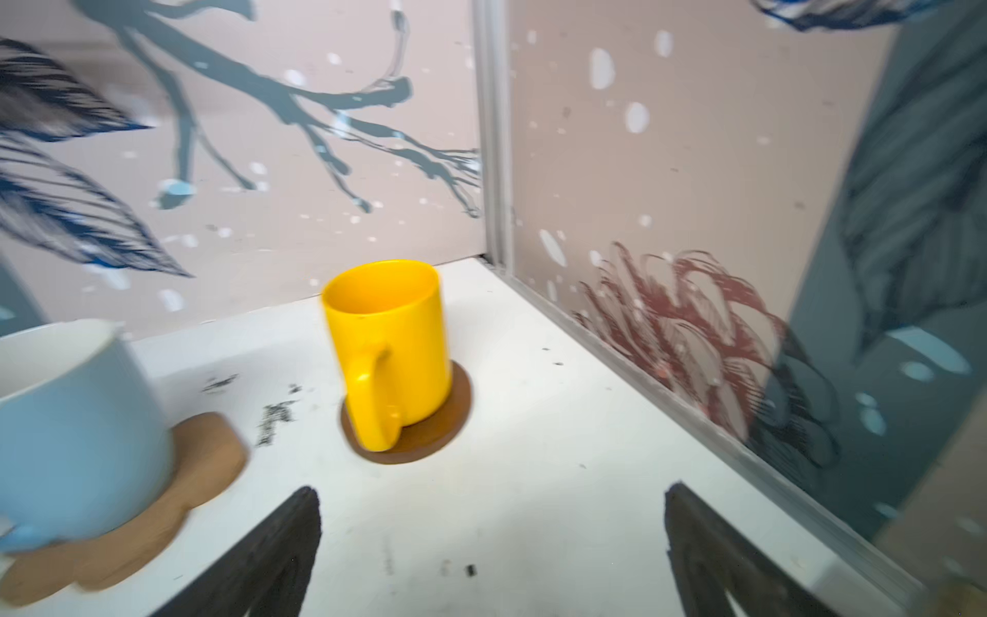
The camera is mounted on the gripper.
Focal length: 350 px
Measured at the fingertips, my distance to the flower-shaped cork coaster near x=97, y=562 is two hundred sixty-three millimetres.
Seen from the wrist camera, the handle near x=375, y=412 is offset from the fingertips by sixty-six millimetres left.
